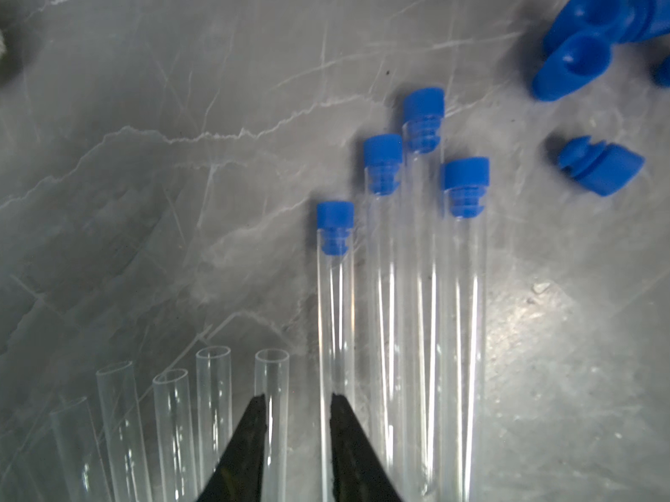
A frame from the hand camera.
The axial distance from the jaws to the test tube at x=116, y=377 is 4.0 centimeters.
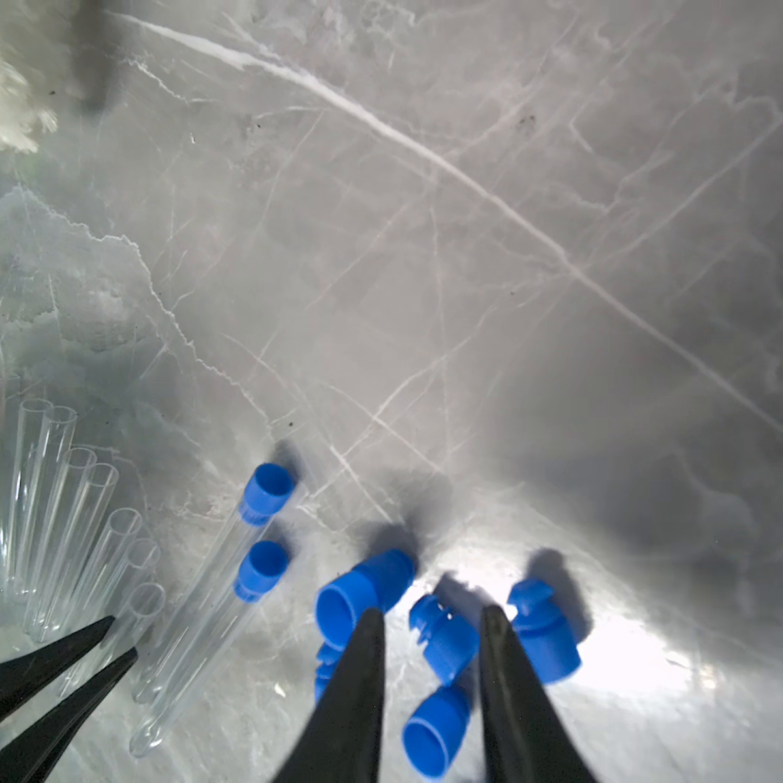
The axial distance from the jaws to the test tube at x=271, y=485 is 6.6 centimeters.
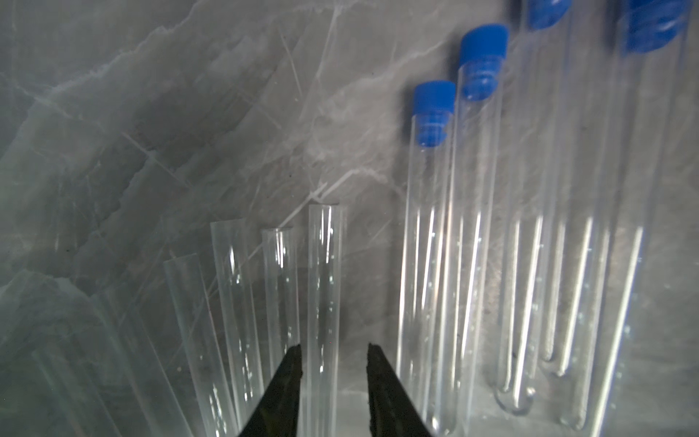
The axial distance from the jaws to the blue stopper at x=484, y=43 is 4.2 centimeters.
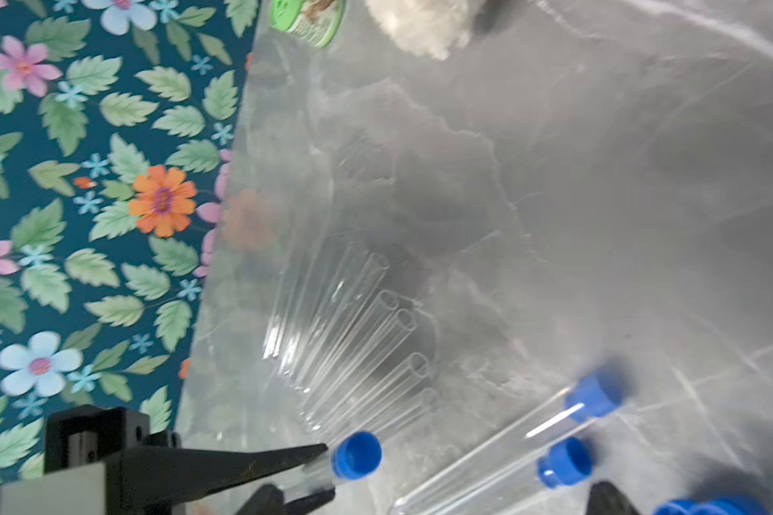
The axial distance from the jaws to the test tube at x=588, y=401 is 6.9 centimeters.
